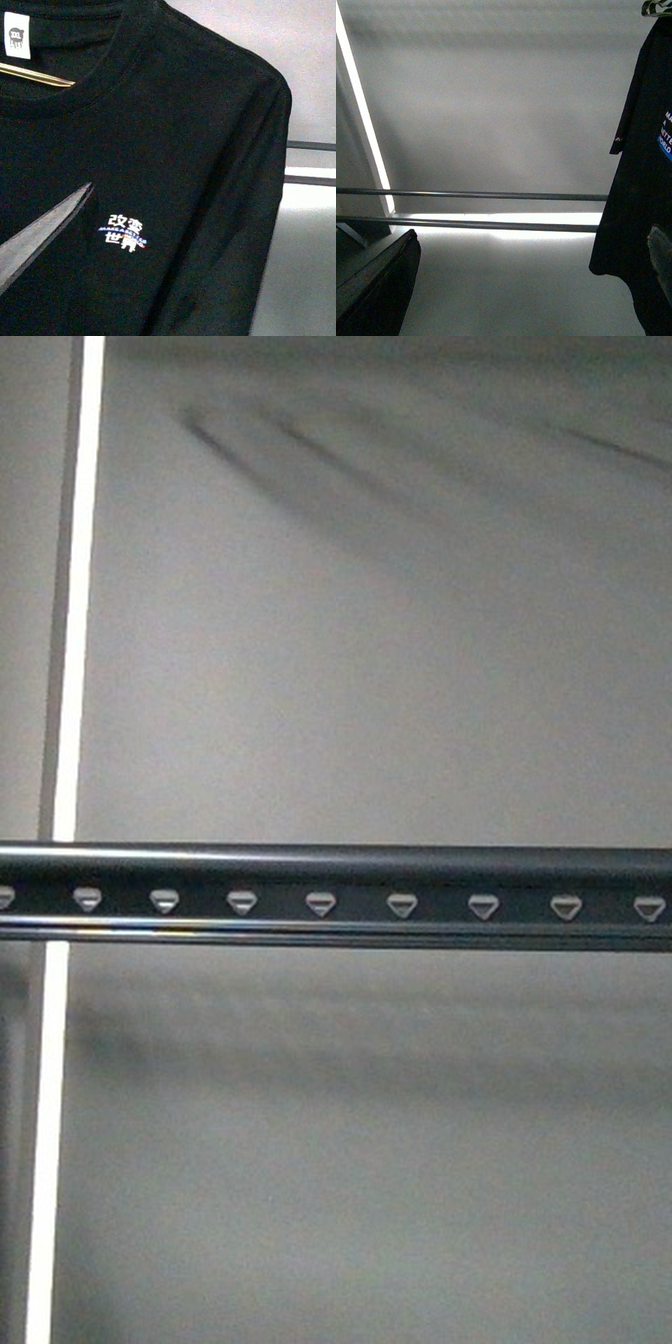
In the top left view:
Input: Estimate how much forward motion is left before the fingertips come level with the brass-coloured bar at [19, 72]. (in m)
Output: 0.163 m
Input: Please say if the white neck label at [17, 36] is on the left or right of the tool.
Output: left
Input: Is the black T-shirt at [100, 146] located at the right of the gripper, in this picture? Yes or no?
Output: no
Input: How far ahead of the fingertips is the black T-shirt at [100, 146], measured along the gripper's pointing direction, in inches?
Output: 5.3 in
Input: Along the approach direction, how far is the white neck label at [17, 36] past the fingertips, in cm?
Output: 17.2 cm
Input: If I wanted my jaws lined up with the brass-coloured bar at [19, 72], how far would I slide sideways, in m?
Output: 0.146 m left
